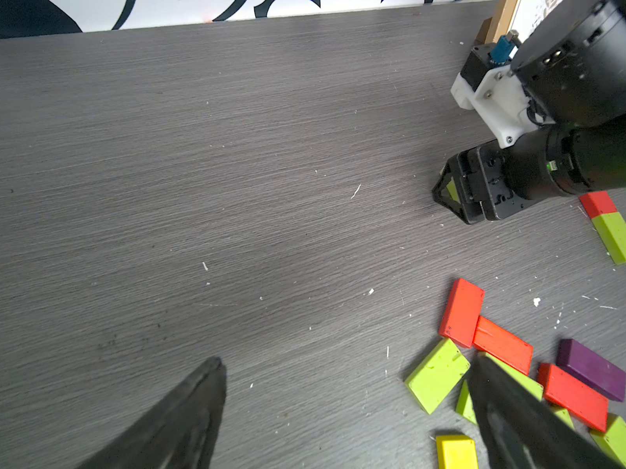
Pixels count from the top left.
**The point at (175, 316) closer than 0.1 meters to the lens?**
no

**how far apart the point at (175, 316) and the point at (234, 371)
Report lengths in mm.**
76 millimeters

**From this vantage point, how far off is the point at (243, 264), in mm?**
291 millimeters

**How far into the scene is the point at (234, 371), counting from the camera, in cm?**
25.5 centimeters

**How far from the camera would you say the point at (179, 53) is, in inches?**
16.2 inches

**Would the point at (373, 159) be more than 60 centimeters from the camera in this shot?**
no

